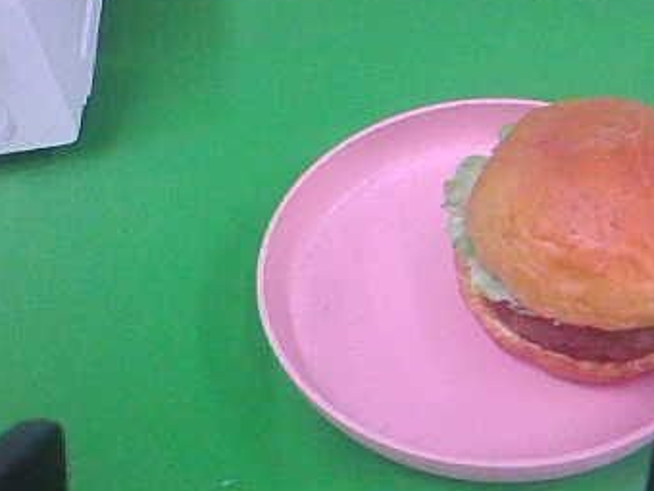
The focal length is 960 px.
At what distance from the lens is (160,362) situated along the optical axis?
1.428ft

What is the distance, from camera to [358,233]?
44.3 cm

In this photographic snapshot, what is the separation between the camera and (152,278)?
0.466 metres

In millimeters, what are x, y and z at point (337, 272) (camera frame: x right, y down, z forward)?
(5, 12, 432)

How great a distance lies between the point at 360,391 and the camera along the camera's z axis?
15.37 inches

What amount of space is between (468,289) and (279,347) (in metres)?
0.077

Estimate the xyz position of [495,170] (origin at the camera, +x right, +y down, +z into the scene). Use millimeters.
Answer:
(60, -27, 341)

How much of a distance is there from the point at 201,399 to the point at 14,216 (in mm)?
158

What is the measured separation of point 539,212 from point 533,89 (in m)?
0.204

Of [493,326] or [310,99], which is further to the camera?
[310,99]

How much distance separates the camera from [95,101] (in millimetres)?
551

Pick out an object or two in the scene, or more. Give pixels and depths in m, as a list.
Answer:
- burger [603,232]: 0.310 m
- pink plate [364,297]: 0.427 m

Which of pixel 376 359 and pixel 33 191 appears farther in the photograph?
pixel 33 191

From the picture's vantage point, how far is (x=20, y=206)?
1.669 feet

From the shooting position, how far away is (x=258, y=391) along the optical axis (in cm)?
41.9

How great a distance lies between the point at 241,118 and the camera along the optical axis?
52.5 cm

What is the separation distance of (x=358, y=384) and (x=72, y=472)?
292 millimetres
